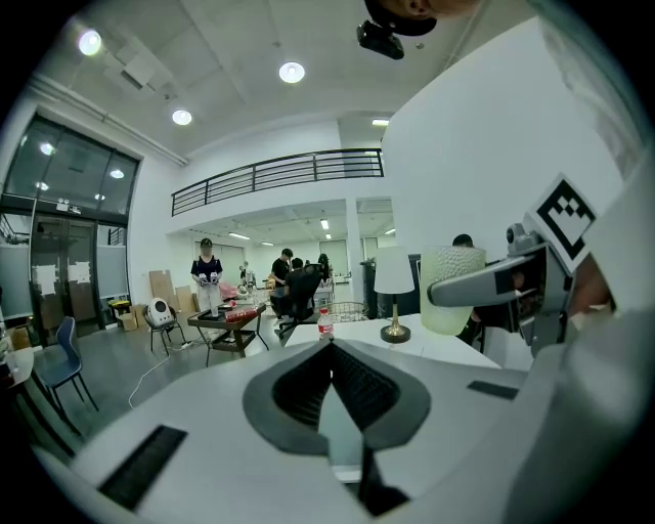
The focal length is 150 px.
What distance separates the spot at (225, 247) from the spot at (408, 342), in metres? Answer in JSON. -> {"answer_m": 7.634}
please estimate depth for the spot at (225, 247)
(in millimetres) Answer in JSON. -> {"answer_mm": 6245}
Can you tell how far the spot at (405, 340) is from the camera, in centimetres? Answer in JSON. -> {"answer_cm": 55.1}
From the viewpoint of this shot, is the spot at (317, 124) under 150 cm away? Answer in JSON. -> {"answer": false}
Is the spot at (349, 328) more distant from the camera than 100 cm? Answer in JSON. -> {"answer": false}
